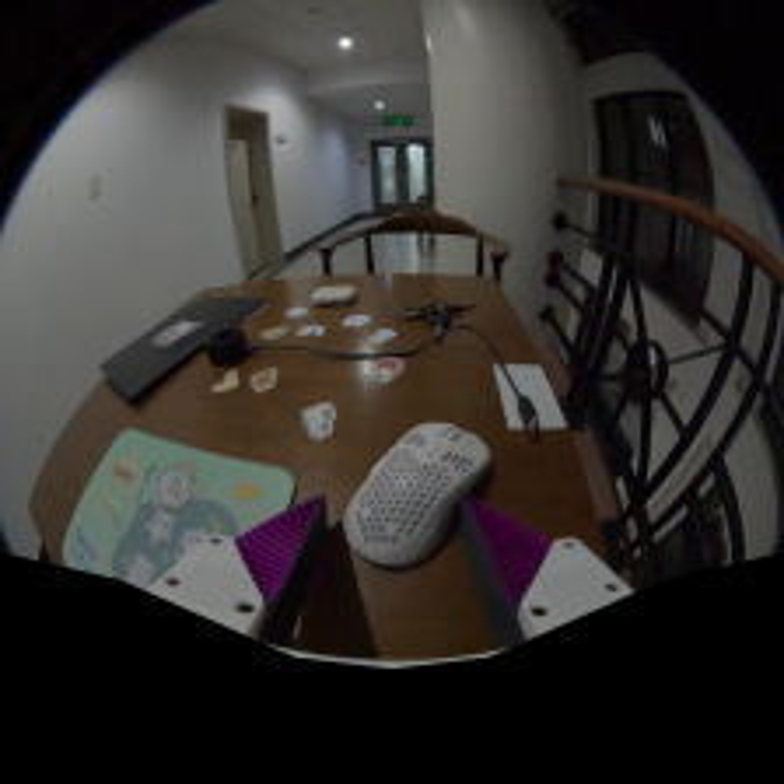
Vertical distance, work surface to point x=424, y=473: 4.0cm
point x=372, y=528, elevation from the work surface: 2.3cm
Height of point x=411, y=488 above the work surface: 3.8cm
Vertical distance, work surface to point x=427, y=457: 4.1cm
